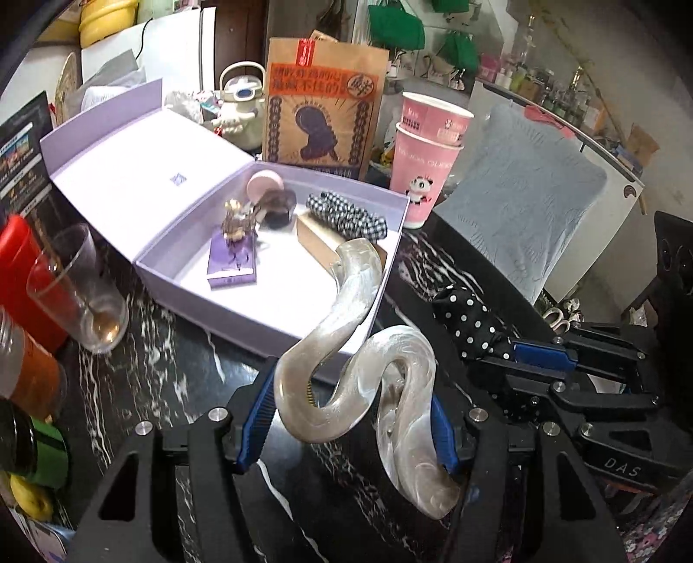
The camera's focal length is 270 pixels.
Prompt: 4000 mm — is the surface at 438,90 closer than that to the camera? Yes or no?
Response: yes

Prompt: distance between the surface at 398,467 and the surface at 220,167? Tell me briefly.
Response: 350 mm or so.

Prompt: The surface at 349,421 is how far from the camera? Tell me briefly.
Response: 82 mm.

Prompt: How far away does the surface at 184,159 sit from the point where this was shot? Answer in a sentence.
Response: It's about 258 mm away.

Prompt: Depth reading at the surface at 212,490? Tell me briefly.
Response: 44 mm or so.

